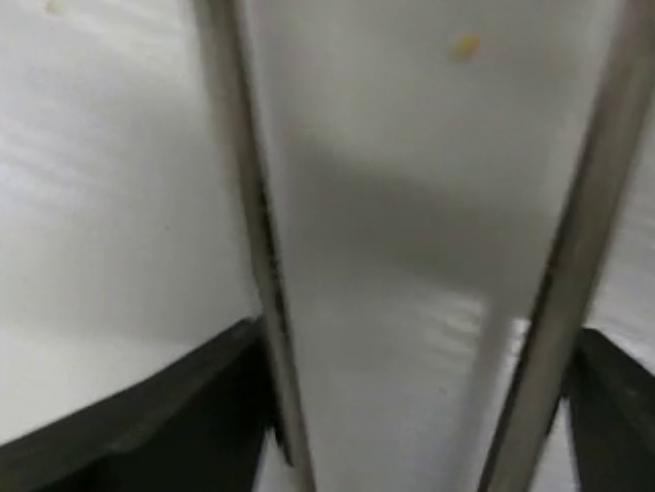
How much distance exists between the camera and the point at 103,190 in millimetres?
141

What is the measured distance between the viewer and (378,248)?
144 millimetres

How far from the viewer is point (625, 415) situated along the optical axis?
94mm

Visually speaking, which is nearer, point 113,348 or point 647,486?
point 647,486

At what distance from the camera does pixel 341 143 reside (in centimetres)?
13.6

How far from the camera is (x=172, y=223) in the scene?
14.3 centimetres

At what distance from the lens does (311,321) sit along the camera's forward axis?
15.1 cm

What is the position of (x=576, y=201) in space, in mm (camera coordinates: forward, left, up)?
(139, -45, 8)

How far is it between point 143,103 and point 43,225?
0.094 ft

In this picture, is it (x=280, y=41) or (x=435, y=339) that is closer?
(x=280, y=41)

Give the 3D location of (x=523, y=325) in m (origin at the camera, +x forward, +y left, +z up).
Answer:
(0.150, -0.038, -0.015)

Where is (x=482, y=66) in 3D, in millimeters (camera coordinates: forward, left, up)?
(130, -26, 30)

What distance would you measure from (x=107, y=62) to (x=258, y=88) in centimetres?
2.4

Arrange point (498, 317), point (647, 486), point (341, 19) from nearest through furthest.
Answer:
point (647, 486) → point (341, 19) → point (498, 317)

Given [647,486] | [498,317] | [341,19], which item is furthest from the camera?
[498,317]

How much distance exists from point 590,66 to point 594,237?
0.104 feet

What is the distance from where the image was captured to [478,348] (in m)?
0.153

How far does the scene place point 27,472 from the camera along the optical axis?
8.3 centimetres

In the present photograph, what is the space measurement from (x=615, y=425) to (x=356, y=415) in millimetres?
69

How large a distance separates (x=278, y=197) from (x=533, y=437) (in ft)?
0.237

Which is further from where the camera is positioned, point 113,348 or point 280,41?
point 113,348

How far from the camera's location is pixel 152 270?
0.483 ft
